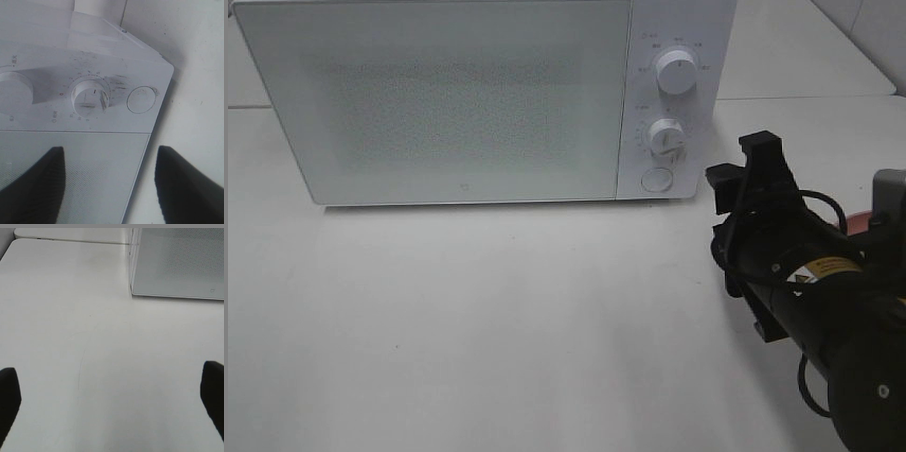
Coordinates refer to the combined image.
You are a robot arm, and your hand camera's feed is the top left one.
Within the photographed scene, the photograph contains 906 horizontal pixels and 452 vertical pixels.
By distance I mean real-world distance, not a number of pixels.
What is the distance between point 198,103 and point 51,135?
162mm

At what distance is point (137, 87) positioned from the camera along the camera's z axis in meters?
0.26

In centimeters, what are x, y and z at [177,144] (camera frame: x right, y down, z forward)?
(7.6, 3.8, 27.6)

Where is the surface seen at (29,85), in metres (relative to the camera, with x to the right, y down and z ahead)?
(-0.075, -0.024, 0.210)

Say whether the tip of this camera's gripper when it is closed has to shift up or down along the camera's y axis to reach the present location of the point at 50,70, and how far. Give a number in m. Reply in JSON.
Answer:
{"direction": "up", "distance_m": 0.066}

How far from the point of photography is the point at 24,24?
0.844 ft

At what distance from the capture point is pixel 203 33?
246 millimetres

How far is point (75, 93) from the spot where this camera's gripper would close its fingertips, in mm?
124

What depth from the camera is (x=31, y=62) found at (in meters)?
0.21

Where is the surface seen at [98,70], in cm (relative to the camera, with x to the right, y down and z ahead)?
(-1.4, -4.2, 23.5)

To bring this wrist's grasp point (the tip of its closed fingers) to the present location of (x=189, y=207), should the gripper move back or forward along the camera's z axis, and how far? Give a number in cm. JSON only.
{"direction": "back", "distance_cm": 4.1}

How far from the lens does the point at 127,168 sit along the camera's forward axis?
0.32m

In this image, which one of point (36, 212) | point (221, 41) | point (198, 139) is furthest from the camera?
point (198, 139)

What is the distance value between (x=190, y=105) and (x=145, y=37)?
0.526ft

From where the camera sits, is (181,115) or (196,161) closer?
(196,161)

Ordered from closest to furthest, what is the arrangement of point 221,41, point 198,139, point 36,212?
point 36,212
point 221,41
point 198,139

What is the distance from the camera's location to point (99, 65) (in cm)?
23.2

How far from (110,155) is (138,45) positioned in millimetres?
151

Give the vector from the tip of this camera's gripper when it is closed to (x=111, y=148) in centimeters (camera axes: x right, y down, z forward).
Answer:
(0.0, 2.0, 17.3)

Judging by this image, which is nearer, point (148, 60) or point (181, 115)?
point (148, 60)

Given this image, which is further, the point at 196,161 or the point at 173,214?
the point at 196,161

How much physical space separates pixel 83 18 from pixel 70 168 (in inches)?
10.35

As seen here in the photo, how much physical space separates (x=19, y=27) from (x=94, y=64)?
89 mm

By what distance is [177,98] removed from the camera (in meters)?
0.28

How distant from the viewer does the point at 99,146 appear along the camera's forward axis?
0.942 ft

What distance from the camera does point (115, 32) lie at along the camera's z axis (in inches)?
14.41

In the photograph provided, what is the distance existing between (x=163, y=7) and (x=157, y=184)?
28.2 centimetres
